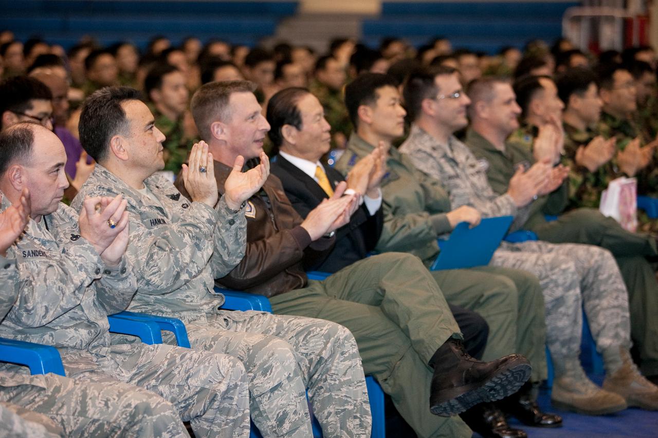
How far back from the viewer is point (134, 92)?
532 centimetres

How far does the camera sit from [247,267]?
5.44m

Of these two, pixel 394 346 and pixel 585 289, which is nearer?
pixel 394 346

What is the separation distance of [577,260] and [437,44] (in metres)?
10.9

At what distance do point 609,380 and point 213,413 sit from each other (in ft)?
10.00

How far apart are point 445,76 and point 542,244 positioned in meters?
0.96

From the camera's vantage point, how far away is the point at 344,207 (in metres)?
5.73

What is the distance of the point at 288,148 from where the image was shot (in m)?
6.67

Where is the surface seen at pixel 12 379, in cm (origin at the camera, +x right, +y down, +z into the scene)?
(-77, 39, 412)

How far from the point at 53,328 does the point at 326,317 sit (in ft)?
4.72

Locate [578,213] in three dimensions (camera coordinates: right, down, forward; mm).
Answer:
(1199, -27, 8102)

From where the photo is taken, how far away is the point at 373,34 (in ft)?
82.6

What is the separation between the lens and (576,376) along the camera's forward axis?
6910mm

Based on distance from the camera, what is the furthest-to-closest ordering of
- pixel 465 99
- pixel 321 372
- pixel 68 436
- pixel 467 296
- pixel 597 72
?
pixel 597 72 > pixel 465 99 > pixel 467 296 > pixel 321 372 > pixel 68 436

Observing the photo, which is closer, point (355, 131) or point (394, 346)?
point (394, 346)

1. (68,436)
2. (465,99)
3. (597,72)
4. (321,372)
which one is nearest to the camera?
(68,436)

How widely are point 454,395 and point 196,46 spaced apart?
573 inches

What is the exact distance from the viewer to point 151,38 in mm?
22109

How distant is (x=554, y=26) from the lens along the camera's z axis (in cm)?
2456

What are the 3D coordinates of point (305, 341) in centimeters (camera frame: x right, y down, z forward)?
(-7, 38, 522)

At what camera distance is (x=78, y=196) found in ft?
16.6

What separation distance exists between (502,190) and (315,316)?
2727mm

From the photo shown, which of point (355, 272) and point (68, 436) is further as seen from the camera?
point (355, 272)
